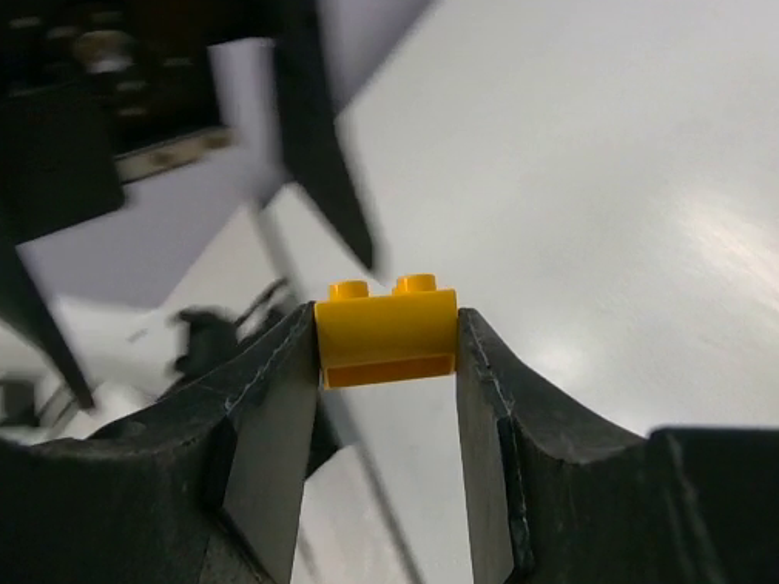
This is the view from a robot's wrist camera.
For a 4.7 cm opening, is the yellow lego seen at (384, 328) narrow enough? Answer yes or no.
yes
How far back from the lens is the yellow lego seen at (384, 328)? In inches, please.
approximately 5.3 in
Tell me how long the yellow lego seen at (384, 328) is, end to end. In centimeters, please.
approximately 3.1 cm
